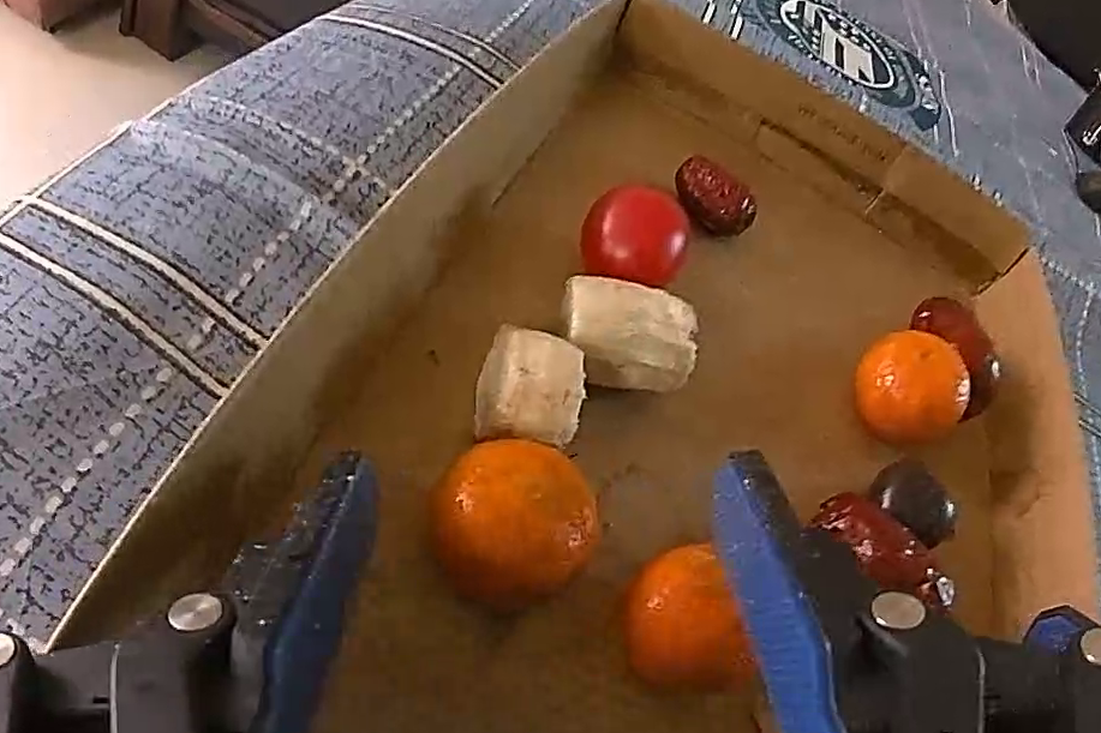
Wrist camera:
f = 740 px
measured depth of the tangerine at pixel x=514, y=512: 13 centimetres
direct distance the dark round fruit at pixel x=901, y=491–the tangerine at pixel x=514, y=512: 11 centimetres
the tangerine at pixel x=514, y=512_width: 3 centimetres
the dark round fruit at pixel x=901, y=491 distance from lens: 17 centimetres
